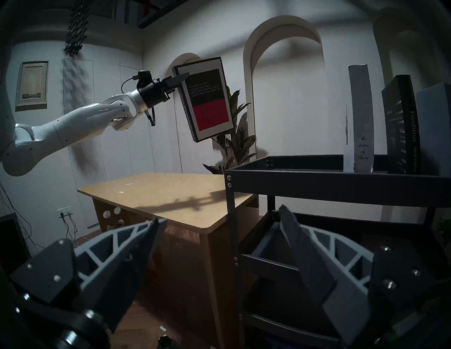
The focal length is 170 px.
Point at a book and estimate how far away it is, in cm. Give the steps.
Pixel: (204, 97)
Endpoints: (195, 61), (216, 134)
Size in pixels = √((216 - 195)² + (134 - 61)²) = 76 px
Actual size ≈ 26.3 cm
Depth = focal length · actual size / size in pixels = 170 · 26.3 / 76 = 58.8 cm
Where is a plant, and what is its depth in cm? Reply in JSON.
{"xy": [240, 143], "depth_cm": 188.1}
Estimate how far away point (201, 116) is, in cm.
61.0
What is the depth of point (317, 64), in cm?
152.0
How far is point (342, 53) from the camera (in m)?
1.238
